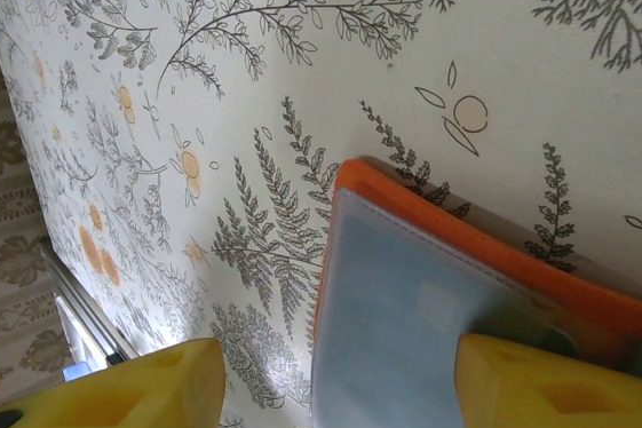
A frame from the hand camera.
Prompt: From where the fingers are now, what move reaches the card holder at pixel <423, 302>? Give all three directions.
Response: 1.9 centimetres to the right, 0.6 centimetres up, 1.0 centimetres forward

